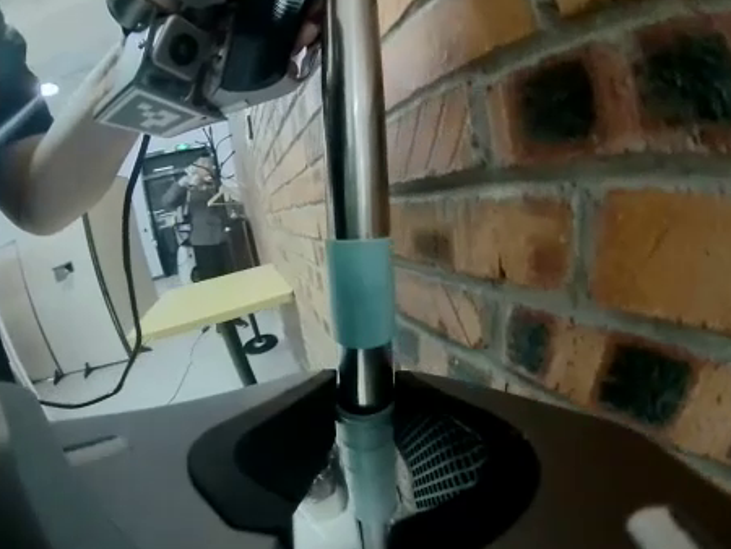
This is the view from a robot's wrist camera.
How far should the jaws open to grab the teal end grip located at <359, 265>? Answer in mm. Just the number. 25
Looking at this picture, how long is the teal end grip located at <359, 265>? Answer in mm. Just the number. 44
